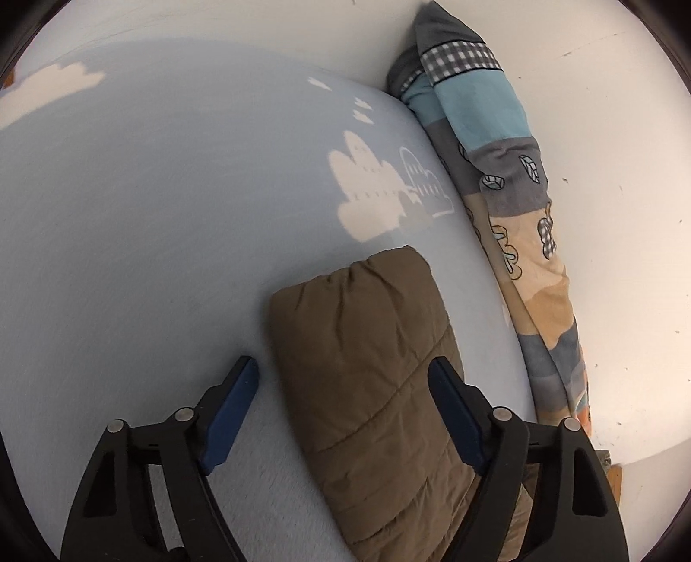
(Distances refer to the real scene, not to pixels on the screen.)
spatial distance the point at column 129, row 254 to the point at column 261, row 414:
93 millimeters.
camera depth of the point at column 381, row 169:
253 millimeters.
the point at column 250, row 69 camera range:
169 millimeters.
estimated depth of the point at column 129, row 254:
87 millimeters.
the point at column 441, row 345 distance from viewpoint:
167 millimeters.
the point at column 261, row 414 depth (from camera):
108 millimeters.
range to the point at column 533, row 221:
324 millimeters.
